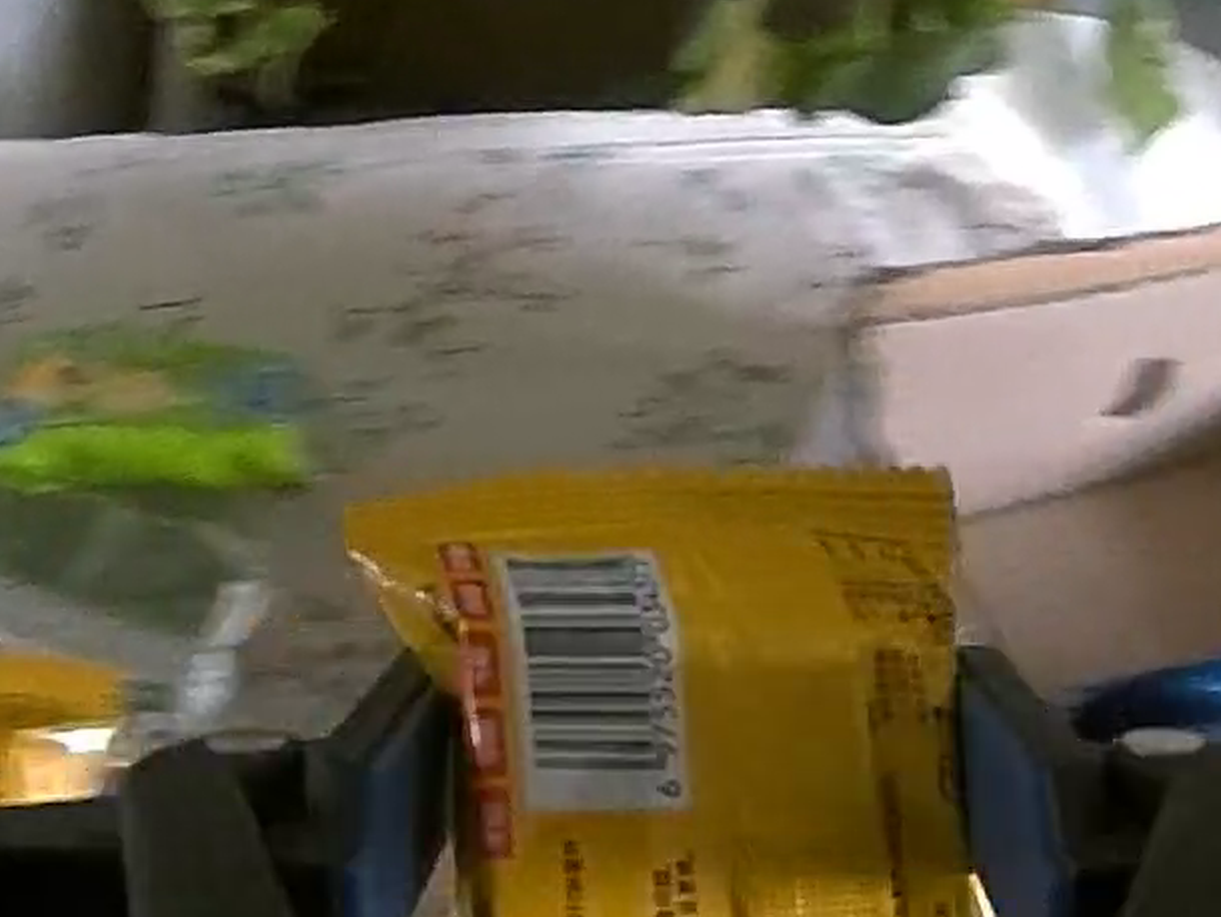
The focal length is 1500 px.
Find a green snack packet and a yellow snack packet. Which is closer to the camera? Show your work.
Green snack packet: pixel (101, 409), depth ≈ 28.5 cm
Yellow snack packet: pixel (701, 671), depth ≈ 12.5 cm
Depths: 12.5 < 28.5
Answer: yellow snack packet
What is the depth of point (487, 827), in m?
0.12
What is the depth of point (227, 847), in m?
0.08
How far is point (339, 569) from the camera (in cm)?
31.0
